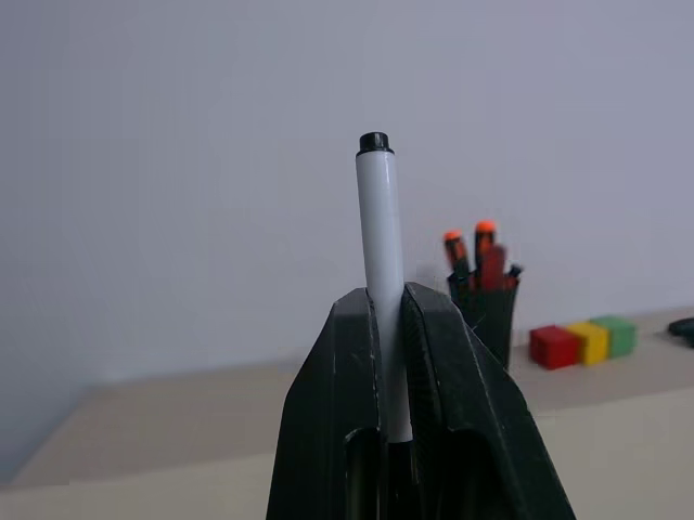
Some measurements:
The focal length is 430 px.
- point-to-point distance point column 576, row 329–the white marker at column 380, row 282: 520 mm
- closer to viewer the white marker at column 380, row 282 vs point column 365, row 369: point column 365, row 369
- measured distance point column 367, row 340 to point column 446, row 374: 14 mm
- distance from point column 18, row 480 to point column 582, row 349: 601 mm
